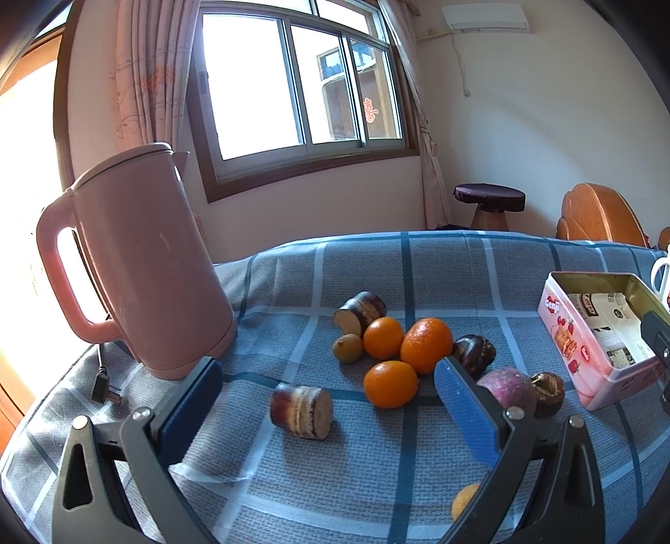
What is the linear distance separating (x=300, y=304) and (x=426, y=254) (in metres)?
0.16

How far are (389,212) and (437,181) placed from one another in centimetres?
69.2

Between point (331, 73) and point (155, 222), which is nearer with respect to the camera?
point (155, 222)

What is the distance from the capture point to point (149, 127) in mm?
554

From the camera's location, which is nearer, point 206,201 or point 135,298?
point 135,298

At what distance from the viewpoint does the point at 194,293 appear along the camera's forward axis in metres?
0.23

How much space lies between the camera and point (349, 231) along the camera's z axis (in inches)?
60.51

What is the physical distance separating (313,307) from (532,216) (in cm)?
247.4

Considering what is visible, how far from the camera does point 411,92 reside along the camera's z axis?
1641 mm

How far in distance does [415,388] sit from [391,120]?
221.4 cm

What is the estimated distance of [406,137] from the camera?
1.84 metres

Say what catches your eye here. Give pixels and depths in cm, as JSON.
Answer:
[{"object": "cloth", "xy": [335, 481], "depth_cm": 12.7}]

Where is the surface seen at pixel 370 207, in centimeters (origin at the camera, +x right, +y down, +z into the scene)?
(28.3, -52.0, 162.6)

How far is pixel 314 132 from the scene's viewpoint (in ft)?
4.23

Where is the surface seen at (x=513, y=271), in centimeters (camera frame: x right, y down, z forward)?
(22.1, -1.7, 24.7)

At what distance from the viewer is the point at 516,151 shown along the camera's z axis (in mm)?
1560

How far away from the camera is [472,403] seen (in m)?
0.07

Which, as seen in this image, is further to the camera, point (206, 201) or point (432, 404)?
point (206, 201)
